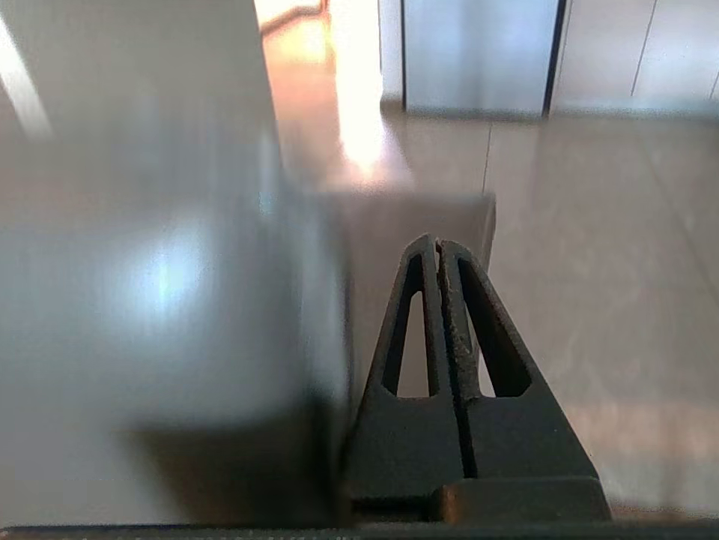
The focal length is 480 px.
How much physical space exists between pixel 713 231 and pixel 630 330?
1.730ft

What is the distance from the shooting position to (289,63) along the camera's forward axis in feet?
9.14

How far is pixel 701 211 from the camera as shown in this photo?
137.3 centimetres

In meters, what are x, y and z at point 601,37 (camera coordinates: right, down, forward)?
(0.989, -0.948, 1.866)

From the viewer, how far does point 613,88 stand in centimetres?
197.2

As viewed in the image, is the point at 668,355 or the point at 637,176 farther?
the point at 637,176

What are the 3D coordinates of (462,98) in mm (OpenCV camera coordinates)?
(468, -768, 2118)

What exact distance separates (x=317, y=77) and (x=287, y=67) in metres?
0.26

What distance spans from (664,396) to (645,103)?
1.57 m

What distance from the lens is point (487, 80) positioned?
203.9 cm

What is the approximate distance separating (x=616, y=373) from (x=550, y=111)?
146.0 centimetres

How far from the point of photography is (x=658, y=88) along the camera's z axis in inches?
75.46

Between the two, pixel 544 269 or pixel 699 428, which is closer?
pixel 699 428

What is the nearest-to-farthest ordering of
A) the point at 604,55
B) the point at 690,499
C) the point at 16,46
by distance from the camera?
the point at 16,46 → the point at 690,499 → the point at 604,55

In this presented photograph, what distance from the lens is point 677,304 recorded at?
3.625 ft

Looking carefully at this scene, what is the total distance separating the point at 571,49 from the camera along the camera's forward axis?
1.93 m

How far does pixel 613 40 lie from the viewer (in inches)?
73.25

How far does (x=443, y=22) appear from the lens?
1.94m

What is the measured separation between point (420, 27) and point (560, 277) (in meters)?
1.31

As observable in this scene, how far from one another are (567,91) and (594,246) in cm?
106.2

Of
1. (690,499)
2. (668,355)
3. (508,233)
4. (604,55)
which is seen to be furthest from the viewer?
(604,55)

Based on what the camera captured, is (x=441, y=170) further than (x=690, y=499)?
Yes

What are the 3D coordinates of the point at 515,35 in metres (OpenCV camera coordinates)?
(0.637, -0.950, 1.890)
